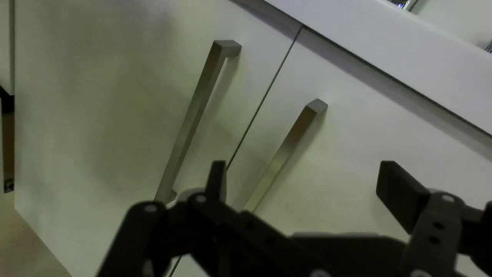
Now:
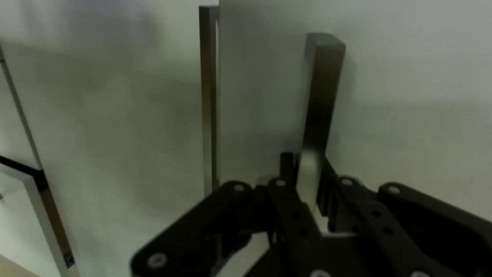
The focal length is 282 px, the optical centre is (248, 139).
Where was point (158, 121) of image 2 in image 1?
[140, 111]
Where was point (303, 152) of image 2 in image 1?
moved
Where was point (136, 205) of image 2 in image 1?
[90, 170]
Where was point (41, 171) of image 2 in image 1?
[12, 96]
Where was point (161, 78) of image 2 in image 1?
[157, 76]
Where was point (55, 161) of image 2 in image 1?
[29, 93]
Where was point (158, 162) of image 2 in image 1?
[126, 145]
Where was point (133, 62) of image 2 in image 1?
[136, 48]
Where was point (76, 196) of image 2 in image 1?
[37, 134]
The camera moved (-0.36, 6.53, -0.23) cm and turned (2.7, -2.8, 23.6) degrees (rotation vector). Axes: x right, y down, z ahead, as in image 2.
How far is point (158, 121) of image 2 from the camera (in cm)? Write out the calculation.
Match in image 1: (140, 111)
Lens distortion: small
With the camera's turn undone = (140, 111) rotated by (-2.7, 2.8, -23.6) degrees = (156, 166)
Parallax in y = 166 - 121 = 45 px
Pixels from centre = 166 - 139 = 27 px
Depth = (focal length * move down - pixels from centre * move ahead) / parallax = (282 * 6.53 - 27 * (-0.23)) / 45 = (1841.46 - (-6.21)) / 45 = 1847.67 / 45 = 41.1 cm
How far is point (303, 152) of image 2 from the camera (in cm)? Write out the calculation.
Match in image 1: it moved, so can't triangulate
Estimated depth ~ 14.7 cm
